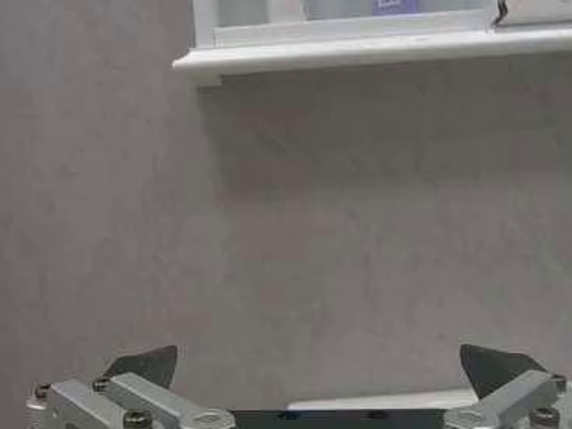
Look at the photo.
[INFO] point x=138, y=326 camera distance: 26.9 inches
[INFO] distance point x=217, y=339 to point x=138, y=326: 3.6 inches
[INFO] estimated depth of point x=497, y=13: 21.1 inches
[INFO] closer to viewer point x=399, y=343 vs point x=411, y=17: Point x=411, y=17
[INFO] dist point x=399, y=343 to point x=500, y=240: 6.3 inches
[INFO] point x=359, y=299–point x=411, y=17 distance: 12.0 inches
